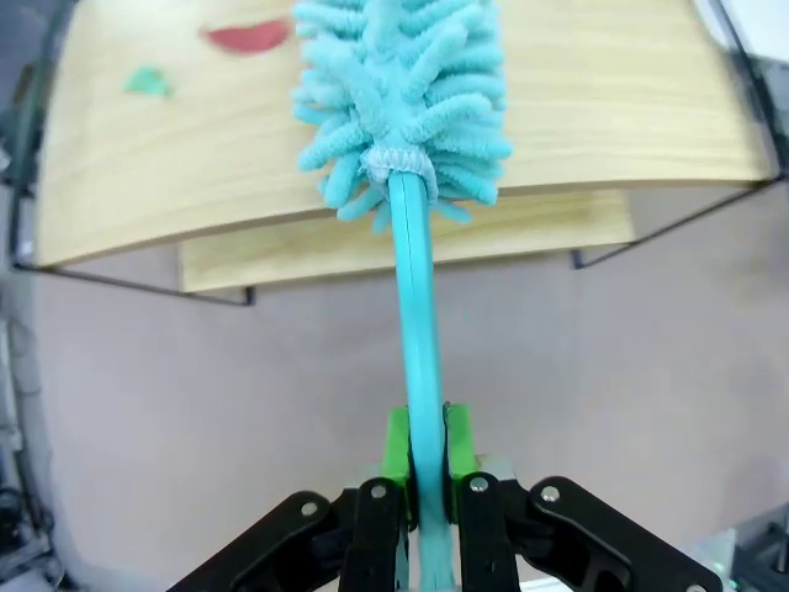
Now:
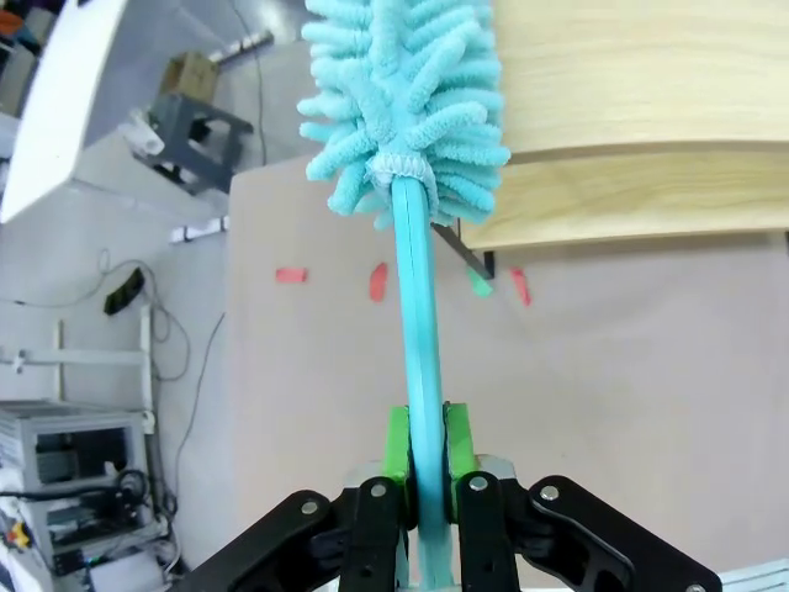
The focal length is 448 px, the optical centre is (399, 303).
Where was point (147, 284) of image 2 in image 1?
[4, 298]
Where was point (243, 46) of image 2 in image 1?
hidden
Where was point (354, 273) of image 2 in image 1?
[135, 301]
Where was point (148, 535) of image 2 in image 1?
[32, 553]
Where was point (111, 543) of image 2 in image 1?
[1, 563]
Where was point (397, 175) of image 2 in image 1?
moved
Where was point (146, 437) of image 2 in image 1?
[15, 453]
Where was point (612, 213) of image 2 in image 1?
[316, 253]
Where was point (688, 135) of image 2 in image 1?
[249, 216]
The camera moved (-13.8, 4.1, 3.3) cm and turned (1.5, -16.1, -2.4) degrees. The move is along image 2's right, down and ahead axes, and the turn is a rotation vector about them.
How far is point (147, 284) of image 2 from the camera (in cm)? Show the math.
Same point in image 1: (4, 298)
Lens distortion: too large to triangulate
Depth by eye: about 191.7 cm
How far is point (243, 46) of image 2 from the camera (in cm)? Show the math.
Same point in image 1: hidden, so can't triangulate
Depth by eye: about 190.0 cm
